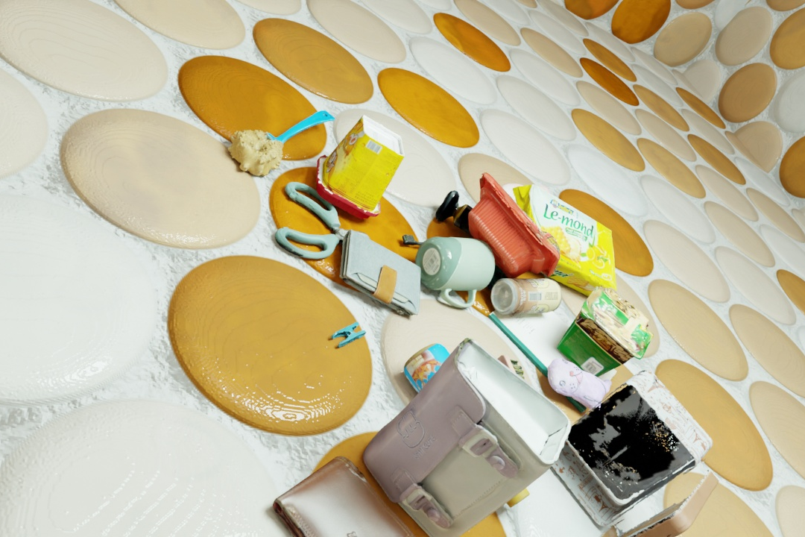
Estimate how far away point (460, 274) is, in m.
1.033
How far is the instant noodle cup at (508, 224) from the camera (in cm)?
112.4
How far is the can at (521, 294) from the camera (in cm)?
112.6
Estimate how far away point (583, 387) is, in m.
1.026
